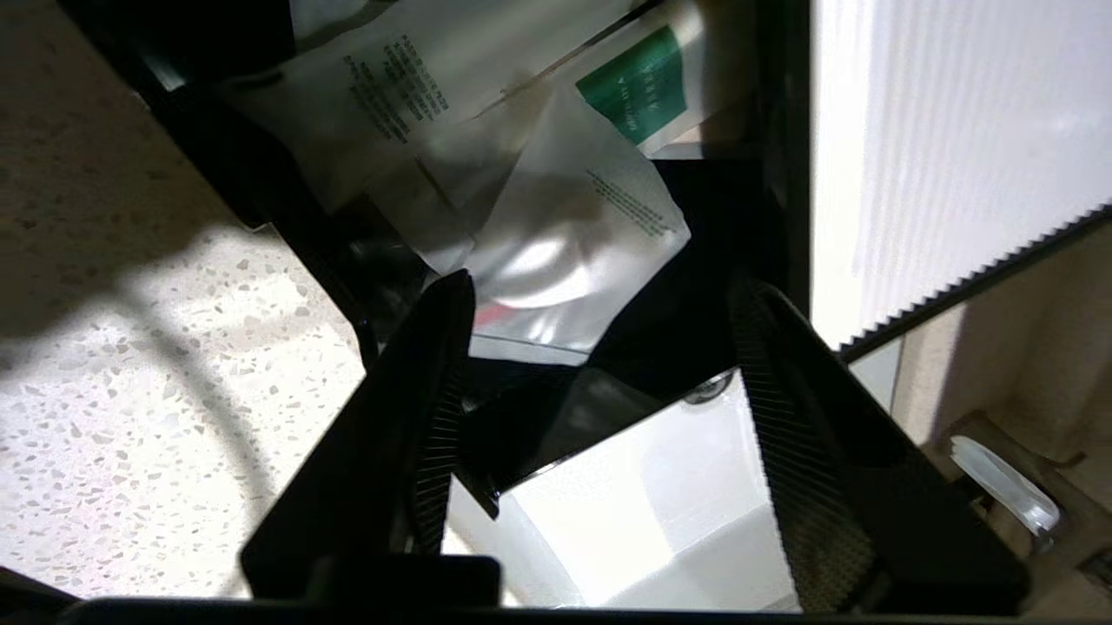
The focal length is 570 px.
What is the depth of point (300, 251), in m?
0.130
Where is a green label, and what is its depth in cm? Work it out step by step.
Pixel: (631, 89)
Edges: (604, 115), (681, 65)
Apparent span = sqrt((681 - 604)**2 + (115 - 65)**2) = 92 px
Physical span ~ 2.4 cm
Depth = focal length * physical span / apparent span = 570 * 2.4 / 92 = 14.9 cm
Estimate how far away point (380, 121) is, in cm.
13.3
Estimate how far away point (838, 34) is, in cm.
12.5
